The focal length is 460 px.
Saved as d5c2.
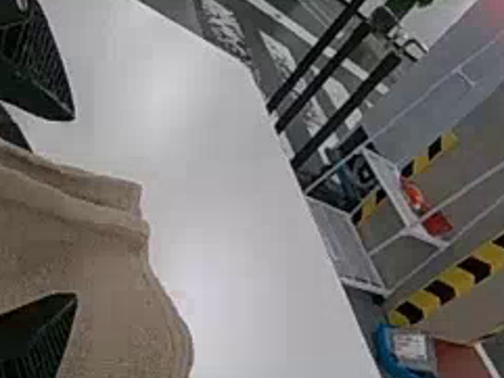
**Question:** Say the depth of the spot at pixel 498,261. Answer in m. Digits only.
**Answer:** 1.97

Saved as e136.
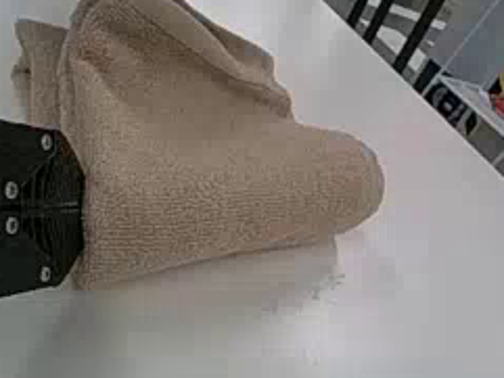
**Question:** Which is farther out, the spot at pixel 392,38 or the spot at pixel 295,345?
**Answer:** spot at pixel 392,38

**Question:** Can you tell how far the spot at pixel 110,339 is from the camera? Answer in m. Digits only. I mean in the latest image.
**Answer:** 0.20

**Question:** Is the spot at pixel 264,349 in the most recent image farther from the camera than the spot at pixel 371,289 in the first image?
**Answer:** Nope

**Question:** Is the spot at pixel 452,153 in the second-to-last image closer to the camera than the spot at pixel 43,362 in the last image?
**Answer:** Nope

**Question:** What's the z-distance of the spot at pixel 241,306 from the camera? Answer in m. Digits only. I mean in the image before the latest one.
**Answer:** 0.43

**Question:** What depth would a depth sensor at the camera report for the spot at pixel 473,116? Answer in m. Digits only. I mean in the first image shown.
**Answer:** 2.25

